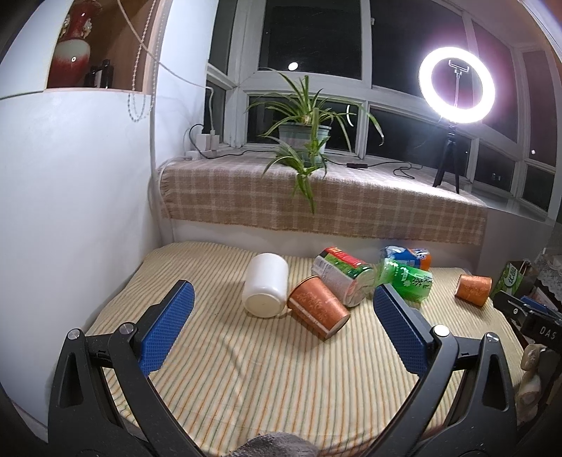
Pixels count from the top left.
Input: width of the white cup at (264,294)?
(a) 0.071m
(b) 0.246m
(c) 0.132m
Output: (a) 0.071m
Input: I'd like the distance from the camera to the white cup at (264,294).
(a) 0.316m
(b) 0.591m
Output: (a) 0.316m
